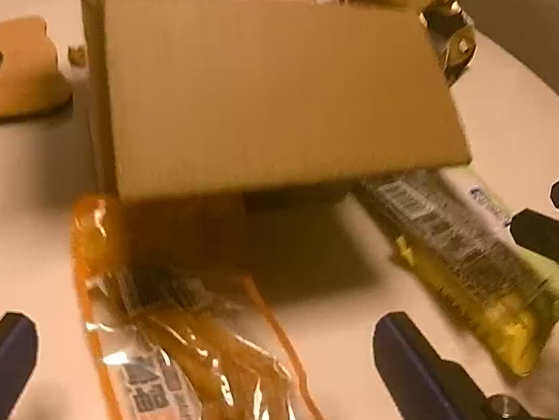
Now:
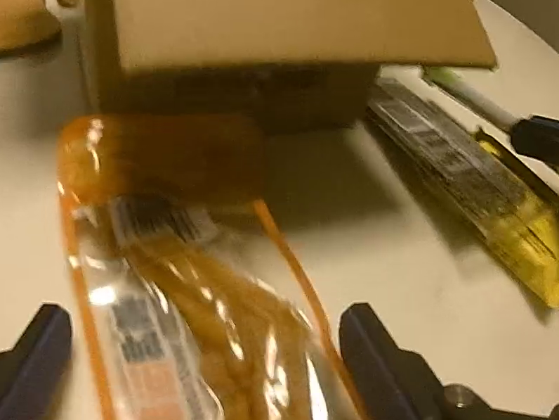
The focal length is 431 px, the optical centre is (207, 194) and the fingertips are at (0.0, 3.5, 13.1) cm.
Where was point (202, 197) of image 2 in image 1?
[197, 267]
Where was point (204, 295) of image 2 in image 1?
[200, 353]
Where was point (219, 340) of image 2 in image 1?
[214, 391]
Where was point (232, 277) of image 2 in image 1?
[224, 337]
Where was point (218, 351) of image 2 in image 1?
[213, 400]
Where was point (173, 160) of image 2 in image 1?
[170, 231]
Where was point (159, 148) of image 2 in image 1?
[157, 219]
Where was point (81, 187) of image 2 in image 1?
[91, 258]
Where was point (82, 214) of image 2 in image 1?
[94, 284]
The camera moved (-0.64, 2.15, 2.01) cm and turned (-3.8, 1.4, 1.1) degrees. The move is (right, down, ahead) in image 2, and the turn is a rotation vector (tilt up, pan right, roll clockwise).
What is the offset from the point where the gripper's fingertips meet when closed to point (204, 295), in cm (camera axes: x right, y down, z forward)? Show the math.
In image 1: (200, 353)
Lens distortion: too large to triangulate
Estimated depth ≈ 13.4 cm
Right of the camera = (x - centre x) * depth / focal length = (204 - 207) * 13.4 / 431 = -0.1 cm
Down from the camera = (y - centre y) * depth / focal length = (295 - 194) * 13.4 / 431 = 3.1 cm
Offset = (right, down, depth) - fingertips = (-0.1, 3.1, 13.4) - (0.0, 3.5, 13.1) = (-0.1, -0.4, 0.3) cm
Is that point where the fingertips would close? yes
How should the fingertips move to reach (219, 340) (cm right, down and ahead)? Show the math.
In image 1: (214, 391)
Lens distortion: too large to triangulate
Estimated depth ≈ 12.5 cm
Right of the camera ≈ 0.3 cm
Down from the camera ≈ 4.4 cm
Offset = (right, down, depth) - fingertips = (0.3, 4.4, 12.5) - (0.0, 3.5, 13.1) = (0.3, 0.9, -0.6) cm
Is that point where the fingertips would close? yes
